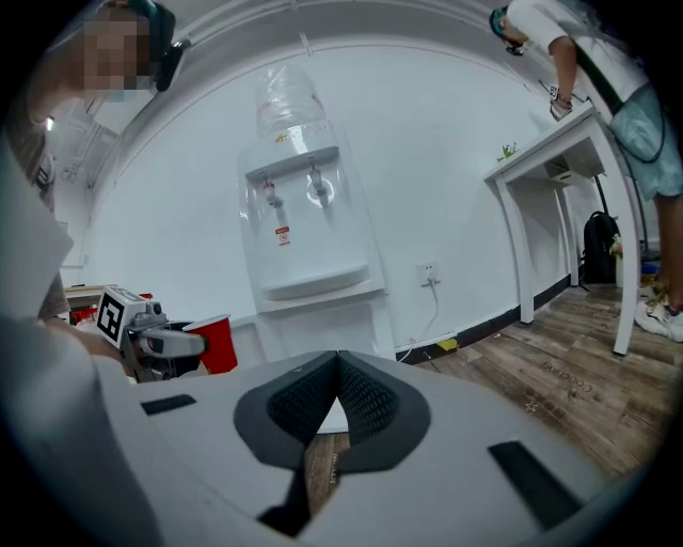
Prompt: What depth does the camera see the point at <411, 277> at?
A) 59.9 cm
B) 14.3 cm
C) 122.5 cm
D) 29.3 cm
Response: A

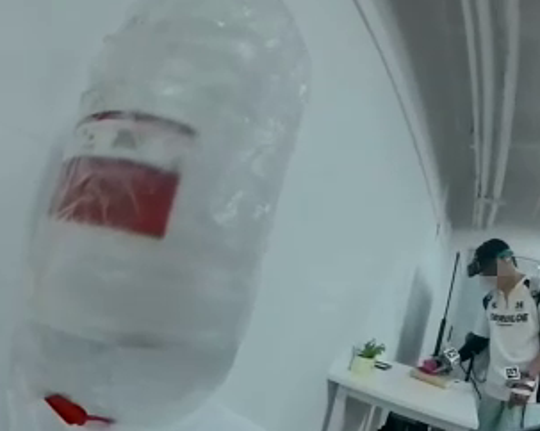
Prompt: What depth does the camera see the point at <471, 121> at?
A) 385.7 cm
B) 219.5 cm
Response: B

